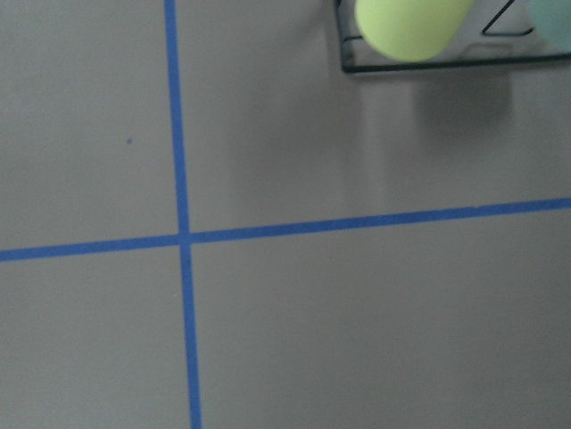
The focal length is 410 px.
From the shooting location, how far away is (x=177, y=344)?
38.7 cm

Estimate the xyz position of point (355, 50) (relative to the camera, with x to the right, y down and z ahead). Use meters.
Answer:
(0.070, -0.165, 0.413)

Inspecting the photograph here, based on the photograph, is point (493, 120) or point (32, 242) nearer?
point (32, 242)

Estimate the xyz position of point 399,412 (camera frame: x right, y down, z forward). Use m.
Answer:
(0.108, 0.185, 0.391)

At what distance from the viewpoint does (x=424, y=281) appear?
0.401 m

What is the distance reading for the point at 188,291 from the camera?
391mm

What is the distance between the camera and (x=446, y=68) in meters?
0.415

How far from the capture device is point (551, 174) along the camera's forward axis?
414 mm

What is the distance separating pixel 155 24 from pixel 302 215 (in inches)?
9.32

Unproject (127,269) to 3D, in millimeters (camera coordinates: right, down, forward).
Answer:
(-149, 50, 390)

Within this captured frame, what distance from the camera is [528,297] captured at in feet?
1.326

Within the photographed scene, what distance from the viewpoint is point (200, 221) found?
15.56 inches

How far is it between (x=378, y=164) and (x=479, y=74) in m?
0.139

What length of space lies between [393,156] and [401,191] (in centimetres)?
3.5

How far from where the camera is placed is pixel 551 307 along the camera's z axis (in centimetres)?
40.5

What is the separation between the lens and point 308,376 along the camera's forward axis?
15.35 inches

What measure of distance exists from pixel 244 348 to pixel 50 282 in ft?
0.628

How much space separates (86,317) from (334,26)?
1.211 feet

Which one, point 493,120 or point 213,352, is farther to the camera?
point 493,120

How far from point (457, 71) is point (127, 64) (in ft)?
1.073
